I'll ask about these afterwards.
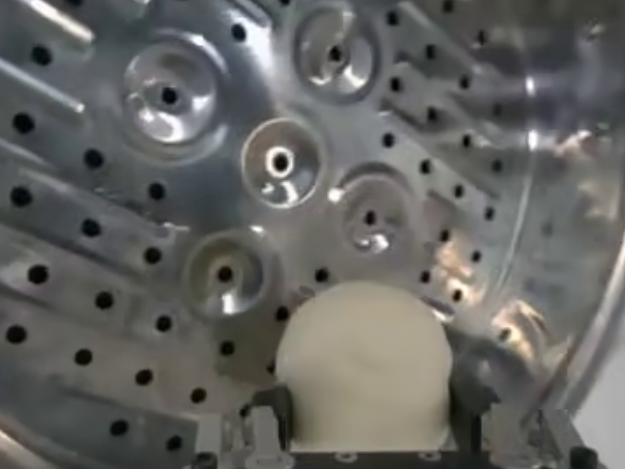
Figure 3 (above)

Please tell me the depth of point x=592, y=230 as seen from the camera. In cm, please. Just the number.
26.4
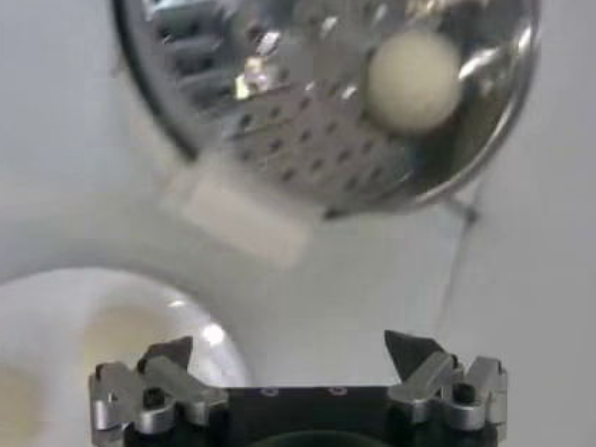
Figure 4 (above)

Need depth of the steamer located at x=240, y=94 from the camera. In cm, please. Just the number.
32.7
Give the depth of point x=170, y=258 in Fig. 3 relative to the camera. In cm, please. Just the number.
22.9
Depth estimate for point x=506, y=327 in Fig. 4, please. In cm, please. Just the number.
51.1
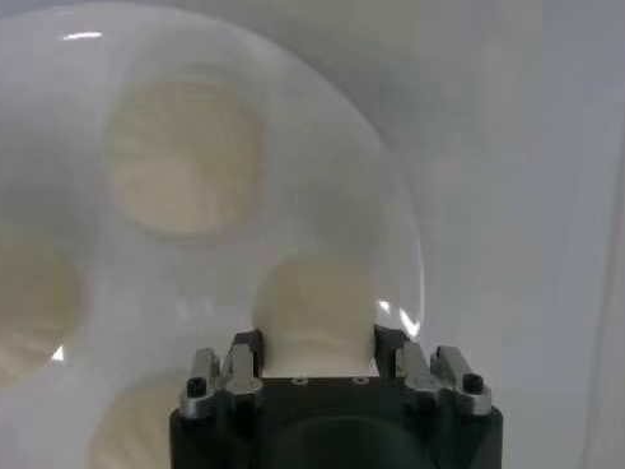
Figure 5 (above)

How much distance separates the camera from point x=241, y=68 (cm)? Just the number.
22.4
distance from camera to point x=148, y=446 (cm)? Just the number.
23.6
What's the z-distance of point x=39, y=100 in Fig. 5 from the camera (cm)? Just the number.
19.9
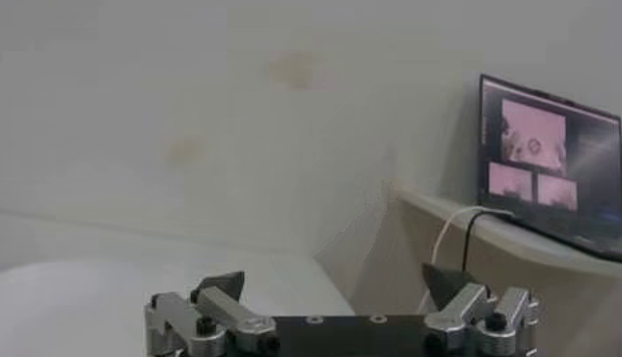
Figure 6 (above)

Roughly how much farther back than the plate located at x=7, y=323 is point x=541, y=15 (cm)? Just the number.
50.3
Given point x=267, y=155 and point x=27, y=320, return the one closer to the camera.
point x=27, y=320
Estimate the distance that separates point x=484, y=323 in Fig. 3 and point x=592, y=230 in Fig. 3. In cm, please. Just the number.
6.9
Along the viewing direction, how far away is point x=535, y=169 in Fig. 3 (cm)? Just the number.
29.2
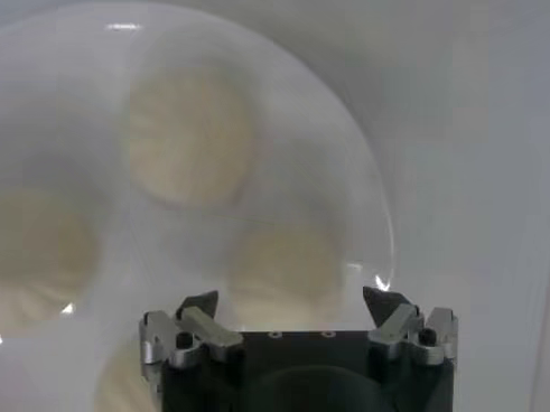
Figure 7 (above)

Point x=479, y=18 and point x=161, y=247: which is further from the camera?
point x=479, y=18
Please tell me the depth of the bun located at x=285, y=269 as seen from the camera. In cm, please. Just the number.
25.8
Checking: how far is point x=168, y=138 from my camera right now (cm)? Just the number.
23.3
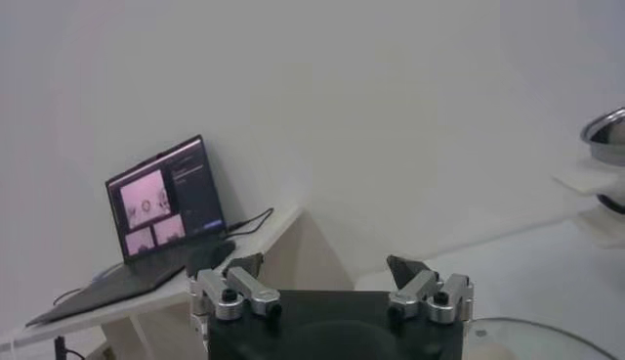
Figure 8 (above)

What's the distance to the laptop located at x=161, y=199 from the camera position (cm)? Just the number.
84.9
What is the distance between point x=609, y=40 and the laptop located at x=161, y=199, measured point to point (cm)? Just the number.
100.5
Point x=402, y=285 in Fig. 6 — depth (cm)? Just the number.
89.7
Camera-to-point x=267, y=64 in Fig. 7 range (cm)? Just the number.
23.1
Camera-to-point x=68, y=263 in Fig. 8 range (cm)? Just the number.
107.0
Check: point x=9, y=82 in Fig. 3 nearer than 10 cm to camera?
No
